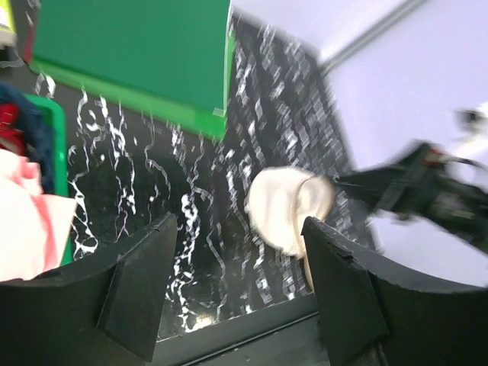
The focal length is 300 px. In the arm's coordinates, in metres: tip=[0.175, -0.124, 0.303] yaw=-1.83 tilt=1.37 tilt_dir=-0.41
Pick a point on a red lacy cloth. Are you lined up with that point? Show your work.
Red lacy cloth: at (11, 136)
Where the gripper would land if lowered straight down: (94, 284)
Error right in the image ≈ -0.123 m
Error up in the image ≈ 0.121 m
Image right, in the arm's axes = (cos(yaw), sin(yaw)) = (cos(-1.83), sin(-1.83)) = (-0.256, -0.967)
Image up, in the arm's axes = (-sin(yaw), cos(yaw)) = (0.967, -0.256)
Move = error right * image right + error up * image up = -0.123 * (-0.256, -0.967) + 0.121 * (0.967, -0.256) = (0.148, 0.088) m
New position = tip + move = (0.175, -0.124) + (0.148, 0.088) = (0.323, -0.036) m
Distance to move = sqrt(0.148^2 + 0.088^2) = 0.172 m
Lined up (within 0.02 m)? 0.172 >= 0.02, so no
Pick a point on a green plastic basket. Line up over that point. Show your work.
Green plastic basket: at (53, 112)
Where the gripper would land if lowered straight down: (94, 284)
Error right in the image ≈ -0.098 m
Error up in the image ≈ 0.173 m
Image right, in the arm's axes = (cos(yaw), sin(yaw)) = (cos(-1.83), sin(-1.83)) = (-0.256, -0.967)
Image up, in the arm's axes = (-sin(yaw), cos(yaw)) = (0.967, -0.256)
Move = error right * image right + error up * image up = -0.098 * (-0.256, -0.967) + 0.173 * (0.967, -0.256) = (0.192, 0.050) m
New position = tip + move = (0.175, -0.124) + (0.192, 0.050) = (0.367, -0.074) m
Distance to move = sqrt(0.192^2 + 0.050^2) = 0.198 m
Already lined up (within 0.02 m)? 0.198 >= 0.02, so no
